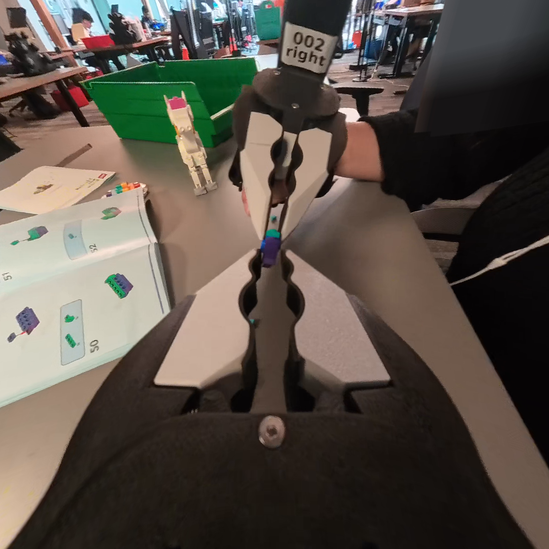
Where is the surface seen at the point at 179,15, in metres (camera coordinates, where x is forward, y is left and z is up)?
(1.589, 0.654, 1.790)

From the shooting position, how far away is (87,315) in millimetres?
198

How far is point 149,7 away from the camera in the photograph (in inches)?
185.37

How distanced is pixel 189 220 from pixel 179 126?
4.10 inches

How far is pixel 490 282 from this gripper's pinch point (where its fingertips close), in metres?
0.179

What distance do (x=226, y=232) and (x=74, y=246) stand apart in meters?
0.161

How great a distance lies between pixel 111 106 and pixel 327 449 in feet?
2.125

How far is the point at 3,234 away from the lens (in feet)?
0.849

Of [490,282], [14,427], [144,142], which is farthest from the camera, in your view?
[144,142]

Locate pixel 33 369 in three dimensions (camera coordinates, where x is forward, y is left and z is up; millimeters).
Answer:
(175, 183, -73)

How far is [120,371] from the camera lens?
0.217 ft

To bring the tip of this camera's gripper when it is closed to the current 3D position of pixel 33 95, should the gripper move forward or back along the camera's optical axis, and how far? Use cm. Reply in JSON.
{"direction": "forward", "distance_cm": 351.2}

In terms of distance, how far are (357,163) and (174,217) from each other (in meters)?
0.245

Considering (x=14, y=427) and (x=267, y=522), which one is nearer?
(x=267, y=522)

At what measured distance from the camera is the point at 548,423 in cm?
13.8

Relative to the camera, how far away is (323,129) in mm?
181

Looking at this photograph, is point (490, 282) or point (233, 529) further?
point (490, 282)

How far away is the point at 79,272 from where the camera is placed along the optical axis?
0.229 meters

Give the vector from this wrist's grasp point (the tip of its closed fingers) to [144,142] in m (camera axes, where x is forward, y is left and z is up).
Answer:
(0.343, 0.280, 0.269)

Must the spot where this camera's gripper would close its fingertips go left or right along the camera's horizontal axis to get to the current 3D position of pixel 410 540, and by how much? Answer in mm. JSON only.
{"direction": "right", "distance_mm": 22}

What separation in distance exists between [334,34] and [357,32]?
19.936ft

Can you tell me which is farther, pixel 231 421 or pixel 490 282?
pixel 490 282

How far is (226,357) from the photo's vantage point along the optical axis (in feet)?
0.230

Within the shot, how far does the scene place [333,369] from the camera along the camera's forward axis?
0.067m

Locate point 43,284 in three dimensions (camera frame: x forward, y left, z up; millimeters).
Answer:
(221, 222, -10)

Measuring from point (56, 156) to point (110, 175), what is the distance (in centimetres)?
21.4

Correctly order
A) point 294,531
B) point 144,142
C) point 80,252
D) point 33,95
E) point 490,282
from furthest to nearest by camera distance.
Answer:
point 33,95
point 144,142
point 80,252
point 490,282
point 294,531
